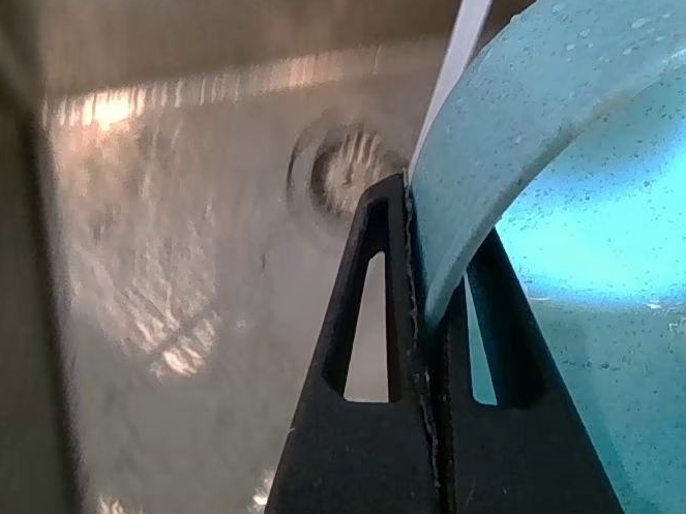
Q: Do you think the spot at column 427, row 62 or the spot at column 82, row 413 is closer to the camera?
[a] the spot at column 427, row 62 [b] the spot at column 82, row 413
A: [b]
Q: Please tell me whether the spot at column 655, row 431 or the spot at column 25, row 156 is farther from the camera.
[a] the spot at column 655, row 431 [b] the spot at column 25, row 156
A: [b]
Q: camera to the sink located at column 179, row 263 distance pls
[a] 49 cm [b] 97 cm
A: [a]
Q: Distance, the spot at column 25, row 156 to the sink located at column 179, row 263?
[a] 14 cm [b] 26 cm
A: [a]
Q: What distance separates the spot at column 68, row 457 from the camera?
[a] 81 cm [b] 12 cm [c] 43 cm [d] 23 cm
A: [c]
